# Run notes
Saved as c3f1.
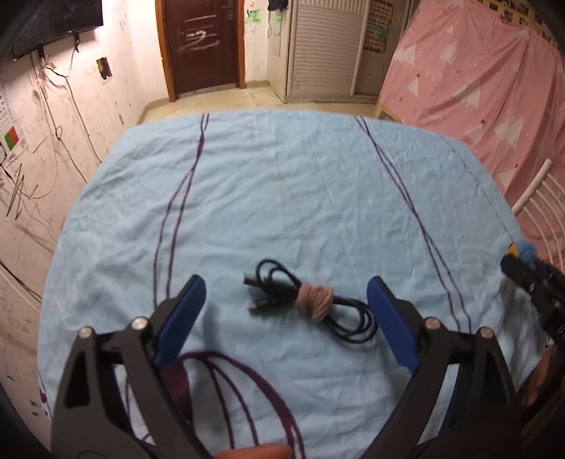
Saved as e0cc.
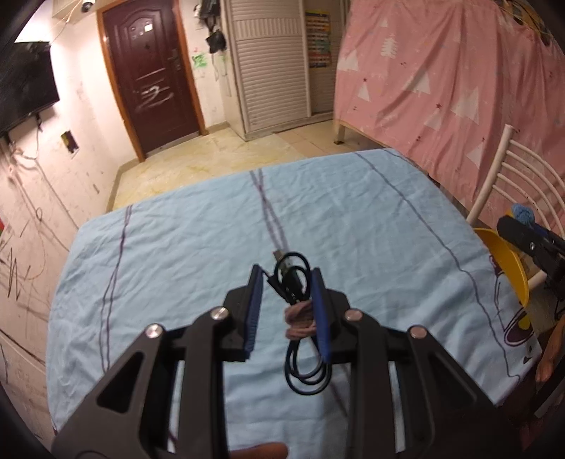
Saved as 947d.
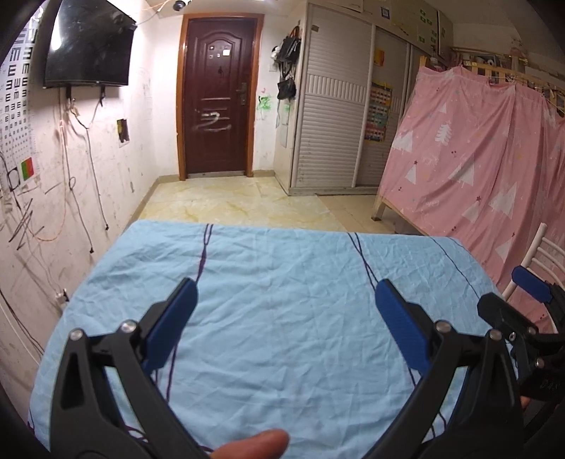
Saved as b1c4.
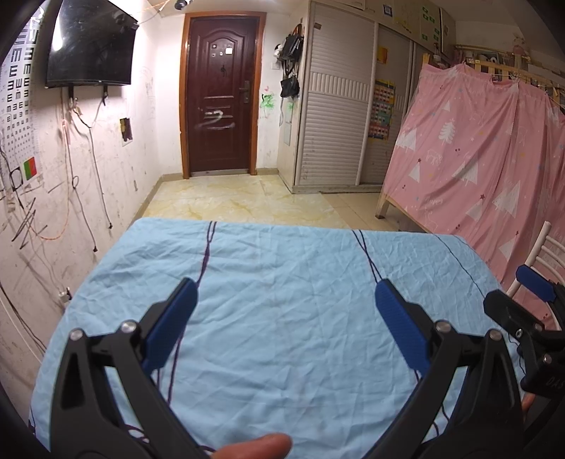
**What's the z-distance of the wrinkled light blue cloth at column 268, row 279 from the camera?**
22.0 centimetres.

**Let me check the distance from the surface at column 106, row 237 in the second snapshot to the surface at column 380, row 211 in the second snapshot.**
36.7 centimetres.

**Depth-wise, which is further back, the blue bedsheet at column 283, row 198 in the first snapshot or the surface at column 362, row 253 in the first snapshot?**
The blue bedsheet at column 283, row 198 in the first snapshot.

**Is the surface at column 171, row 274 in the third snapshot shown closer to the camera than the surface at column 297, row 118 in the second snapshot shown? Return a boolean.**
True

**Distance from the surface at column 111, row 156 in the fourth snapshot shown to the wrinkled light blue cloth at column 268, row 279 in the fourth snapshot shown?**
152.0 centimetres.

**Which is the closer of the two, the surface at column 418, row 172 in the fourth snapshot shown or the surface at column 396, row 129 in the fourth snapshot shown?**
The surface at column 418, row 172 in the fourth snapshot shown.

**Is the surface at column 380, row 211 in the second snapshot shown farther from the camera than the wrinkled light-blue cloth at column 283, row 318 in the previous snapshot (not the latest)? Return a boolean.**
True

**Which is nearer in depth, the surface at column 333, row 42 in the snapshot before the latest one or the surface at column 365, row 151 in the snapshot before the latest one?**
The surface at column 333, row 42 in the snapshot before the latest one.

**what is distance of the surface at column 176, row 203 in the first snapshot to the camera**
16.1 centimetres.

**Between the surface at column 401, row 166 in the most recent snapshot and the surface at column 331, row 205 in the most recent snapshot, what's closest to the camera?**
The surface at column 401, row 166 in the most recent snapshot.

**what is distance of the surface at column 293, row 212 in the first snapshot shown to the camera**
16.5 centimetres.

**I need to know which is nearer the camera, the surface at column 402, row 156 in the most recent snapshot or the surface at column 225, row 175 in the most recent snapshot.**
The surface at column 402, row 156 in the most recent snapshot.

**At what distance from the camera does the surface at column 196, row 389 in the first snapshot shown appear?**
8.6 centimetres.

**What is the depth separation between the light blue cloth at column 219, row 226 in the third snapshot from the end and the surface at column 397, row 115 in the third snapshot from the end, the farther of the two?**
95.8 centimetres.

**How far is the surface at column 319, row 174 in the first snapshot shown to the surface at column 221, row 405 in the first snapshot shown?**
19.0 centimetres.

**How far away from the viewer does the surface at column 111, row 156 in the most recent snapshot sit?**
106.9 centimetres.

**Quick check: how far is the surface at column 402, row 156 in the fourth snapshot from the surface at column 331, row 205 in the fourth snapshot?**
82.4 centimetres.

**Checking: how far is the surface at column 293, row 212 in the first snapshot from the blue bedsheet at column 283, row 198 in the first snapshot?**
1.6 centimetres.

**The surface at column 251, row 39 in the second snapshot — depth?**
136.0 centimetres.

